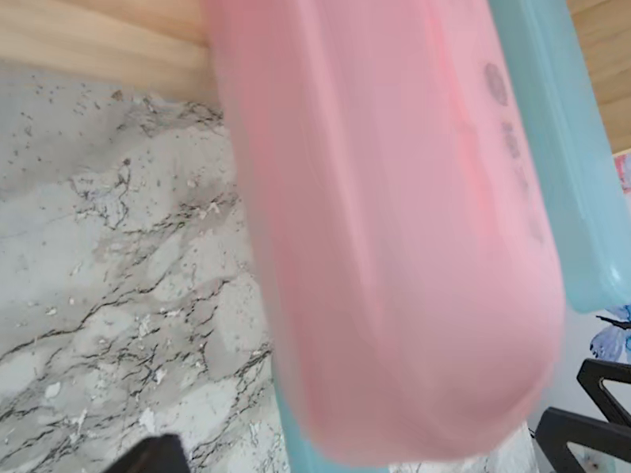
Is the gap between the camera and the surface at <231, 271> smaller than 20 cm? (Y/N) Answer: N
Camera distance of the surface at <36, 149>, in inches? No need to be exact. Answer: 11 in
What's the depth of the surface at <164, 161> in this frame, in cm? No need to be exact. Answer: 34 cm
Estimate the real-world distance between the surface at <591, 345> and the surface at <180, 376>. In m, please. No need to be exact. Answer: 0.53 m
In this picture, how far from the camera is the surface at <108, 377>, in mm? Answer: 293 mm
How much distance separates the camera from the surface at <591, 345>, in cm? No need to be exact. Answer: 64 cm
